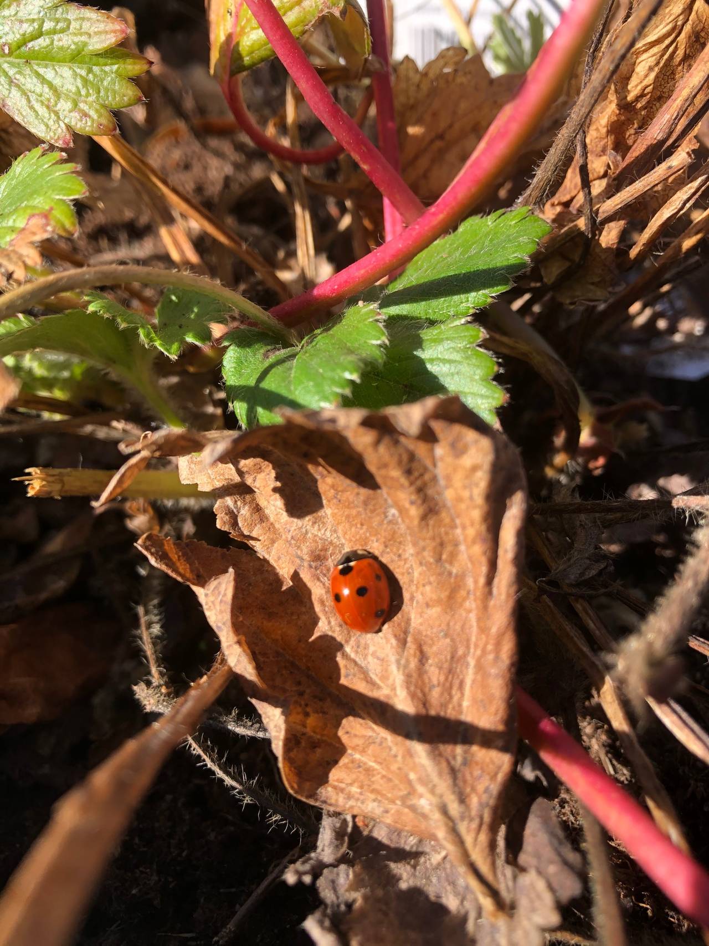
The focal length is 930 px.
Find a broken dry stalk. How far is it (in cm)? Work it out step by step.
Pixel: (190, 208)
Edges: (93, 136), (288, 293)
Size in the image = sqrt((288 - 93)^2 + (293 - 136)^2) = 250 px
Actual size: about 2.7 cm
Distance from the camera = focal length * actual size / size in the image = 930 * 2.7 / 250 = 10.0 cm
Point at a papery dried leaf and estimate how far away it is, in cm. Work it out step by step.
Pixel: (435, 635)
Edges: (322, 413), (488, 904)
Size in the image = sqrt((488 - 322)^2 + (904 - 413)^2) = 518 px
Actual size: about 4.1 cm
Distance from the camera = focal length * actual size / size in the image = 930 * 4.1 / 518 = 7.4 cm
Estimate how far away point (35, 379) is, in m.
0.099
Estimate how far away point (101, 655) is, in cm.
9.6
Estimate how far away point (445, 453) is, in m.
0.068
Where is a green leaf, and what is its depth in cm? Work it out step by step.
Pixel: (466, 266)
Edges: (386, 315), (544, 220)
Size in the image = sqrt((544 - 386)^2 + (315 - 220)^2) = 184 px
Actual size: about 1.6 cm
Distance from the camera = focal length * actual size / size in the image = 930 * 1.6 / 184 = 8.1 cm
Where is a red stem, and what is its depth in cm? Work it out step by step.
Pixel: (275, 145)
Edges: (231, 112), (343, 148)
Size in the image = sqrt((343 - 231)^2 + (148 - 112)^2) = 118 px
Actual size: about 1.3 cm
Distance from the camera = focal length * actual size / size in the image = 930 * 1.3 / 118 = 10.2 cm
